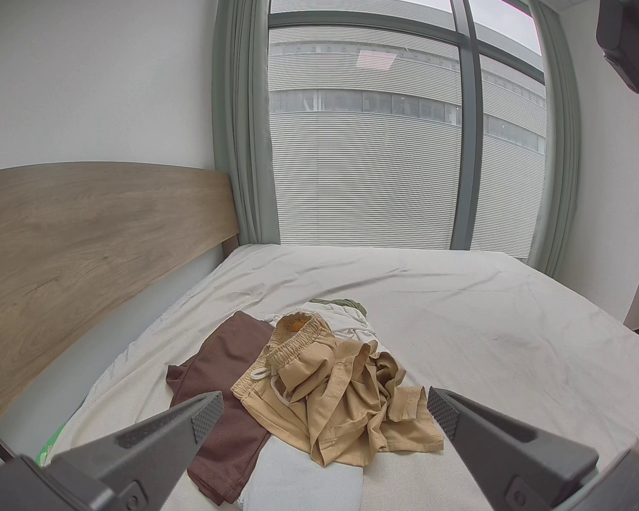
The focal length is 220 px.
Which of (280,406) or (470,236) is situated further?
(470,236)

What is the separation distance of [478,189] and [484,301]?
3.437 feet

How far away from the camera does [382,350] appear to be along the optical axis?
0.451 meters

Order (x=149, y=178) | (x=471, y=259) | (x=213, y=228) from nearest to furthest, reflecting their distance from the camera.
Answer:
(x=149, y=178) → (x=213, y=228) → (x=471, y=259)

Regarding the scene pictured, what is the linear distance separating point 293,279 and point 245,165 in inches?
32.35

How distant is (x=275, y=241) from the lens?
145.3cm

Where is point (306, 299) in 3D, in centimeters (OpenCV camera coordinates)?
(-4.3, 14.4, 71.5)

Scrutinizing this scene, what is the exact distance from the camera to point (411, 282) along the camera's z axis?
853 millimetres

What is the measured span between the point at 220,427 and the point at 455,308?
74.0 cm

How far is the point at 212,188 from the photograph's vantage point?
1085 millimetres

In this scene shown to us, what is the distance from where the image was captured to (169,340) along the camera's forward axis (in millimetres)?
465

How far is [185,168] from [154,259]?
440mm

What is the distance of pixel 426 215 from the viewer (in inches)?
59.65

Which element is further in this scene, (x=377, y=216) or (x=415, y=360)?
(x=377, y=216)

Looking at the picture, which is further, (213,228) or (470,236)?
(470,236)

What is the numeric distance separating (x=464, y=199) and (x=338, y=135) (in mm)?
997

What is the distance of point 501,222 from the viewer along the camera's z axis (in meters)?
1.408

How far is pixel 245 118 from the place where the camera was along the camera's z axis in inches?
46.08

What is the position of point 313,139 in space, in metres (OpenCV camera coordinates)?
(-0.038, -0.769, 1.385)

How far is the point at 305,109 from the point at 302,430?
64.20 inches

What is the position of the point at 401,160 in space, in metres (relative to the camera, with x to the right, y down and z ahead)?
(0.557, -0.663, 1.417)

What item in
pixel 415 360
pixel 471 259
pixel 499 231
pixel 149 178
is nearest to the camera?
pixel 415 360

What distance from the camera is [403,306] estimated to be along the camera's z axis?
0.673m
